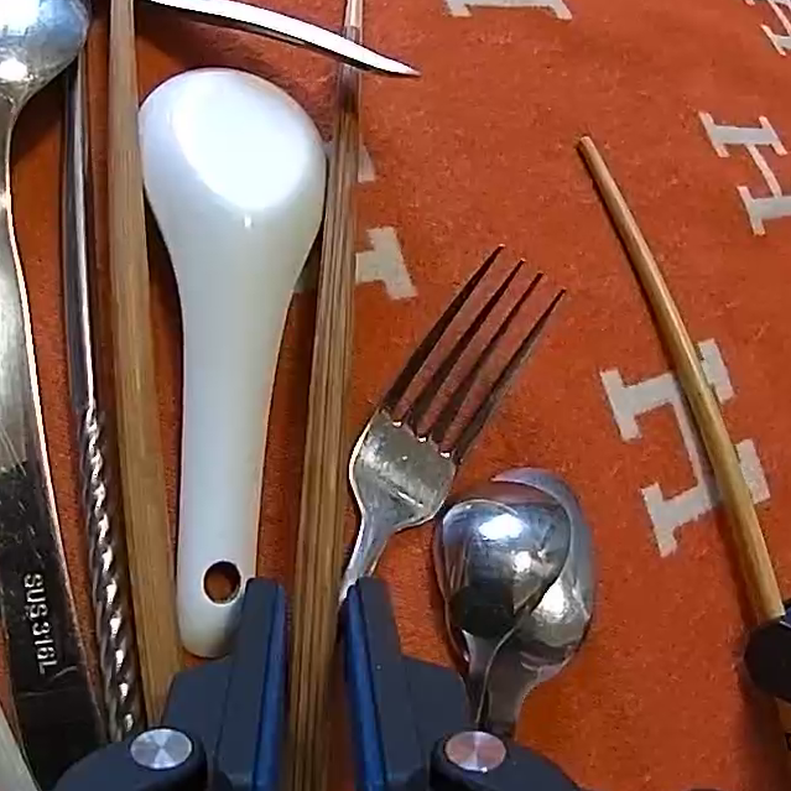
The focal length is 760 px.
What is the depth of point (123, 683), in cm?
11.8
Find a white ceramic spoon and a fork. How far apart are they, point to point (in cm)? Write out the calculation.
White ceramic spoon: at (232, 156), depth ~ 13.4 cm
Fork: at (411, 447), depth ~ 14.6 cm
Difference in the image plane ~ 6.4 cm
Depth difference = 14.6 - 13.4 = 1.2 cm
Straight-line distance = sqrt(difference in the image plane**2 + depth difference**2) = sqrt(6.4**2 + 1.2**2) = 6.5 cm
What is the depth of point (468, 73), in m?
0.180
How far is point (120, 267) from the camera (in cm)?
12.7
